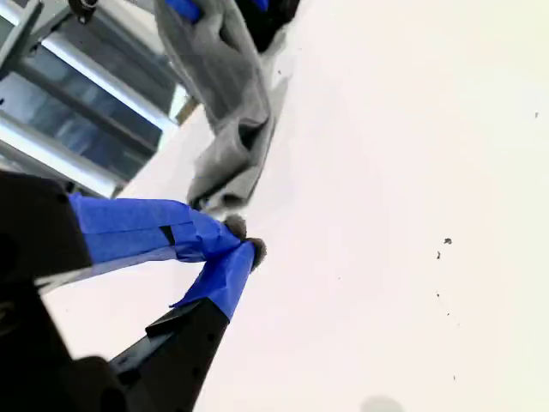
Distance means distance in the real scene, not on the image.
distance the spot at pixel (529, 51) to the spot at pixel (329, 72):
0.20 meters
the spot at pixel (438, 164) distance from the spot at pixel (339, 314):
0.11 meters
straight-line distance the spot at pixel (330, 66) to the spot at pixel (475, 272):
0.30 meters
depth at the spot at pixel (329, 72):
0.42 meters
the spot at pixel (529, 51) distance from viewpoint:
0.25 meters
